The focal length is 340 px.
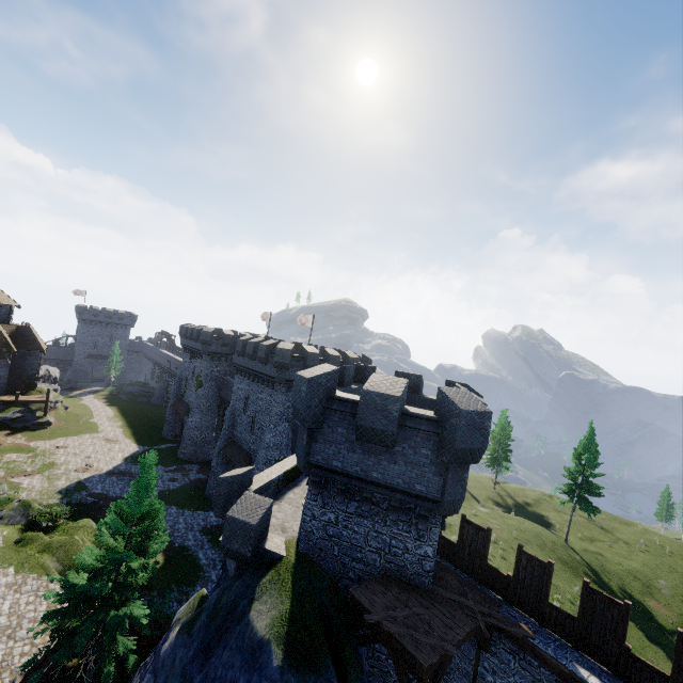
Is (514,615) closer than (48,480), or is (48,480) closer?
(514,615)

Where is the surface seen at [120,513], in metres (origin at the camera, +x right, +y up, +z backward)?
(-10.76, -8.37, -16.59)

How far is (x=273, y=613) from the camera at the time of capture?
36.0 ft

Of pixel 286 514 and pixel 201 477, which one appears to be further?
pixel 201 477

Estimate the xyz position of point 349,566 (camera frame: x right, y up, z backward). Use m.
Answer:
(0.29, -8.16, -12.40)

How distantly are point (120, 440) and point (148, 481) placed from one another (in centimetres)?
3704

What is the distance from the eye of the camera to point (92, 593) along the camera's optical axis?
14.4 metres

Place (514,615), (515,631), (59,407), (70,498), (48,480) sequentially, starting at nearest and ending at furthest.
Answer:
(515,631) < (514,615) < (70,498) < (48,480) < (59,407)

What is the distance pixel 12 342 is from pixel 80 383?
3231 cm

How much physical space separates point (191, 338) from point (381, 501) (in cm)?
4310

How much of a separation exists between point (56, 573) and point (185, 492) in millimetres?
16214

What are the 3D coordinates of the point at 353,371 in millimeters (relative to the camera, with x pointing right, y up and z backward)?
(572, -1417, -15914)

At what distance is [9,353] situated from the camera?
44781mm

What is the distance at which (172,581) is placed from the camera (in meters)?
23.5

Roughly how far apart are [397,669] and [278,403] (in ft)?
73.8

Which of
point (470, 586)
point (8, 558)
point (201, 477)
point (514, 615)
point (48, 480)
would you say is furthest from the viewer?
point (201, 477)

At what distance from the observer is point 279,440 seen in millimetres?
30031

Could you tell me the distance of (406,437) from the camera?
37.8 feet

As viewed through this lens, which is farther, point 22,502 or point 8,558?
point 22,502

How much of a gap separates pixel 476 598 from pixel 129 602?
15.2 m

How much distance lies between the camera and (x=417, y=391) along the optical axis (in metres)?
16.6

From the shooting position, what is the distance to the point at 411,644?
923 centimetres

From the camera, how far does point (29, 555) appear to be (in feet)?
68.7
